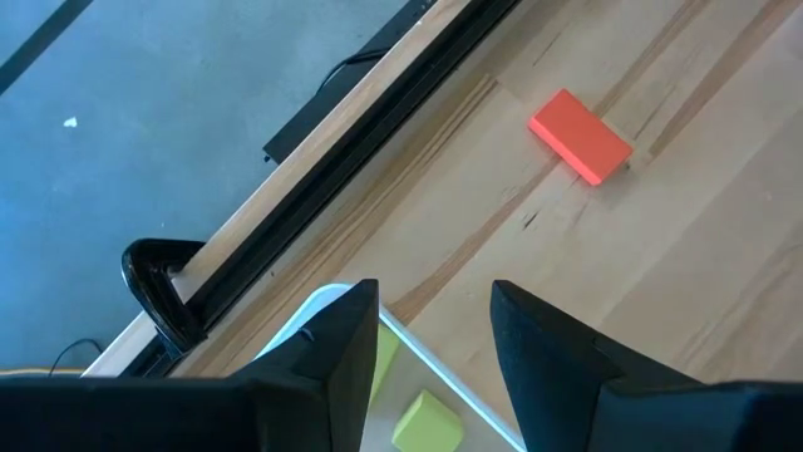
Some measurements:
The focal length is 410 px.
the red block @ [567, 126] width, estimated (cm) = 3.2
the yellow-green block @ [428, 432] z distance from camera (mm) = 232
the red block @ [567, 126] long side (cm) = 6.0
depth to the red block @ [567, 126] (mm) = 260
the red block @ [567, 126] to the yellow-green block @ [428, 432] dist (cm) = 20.6
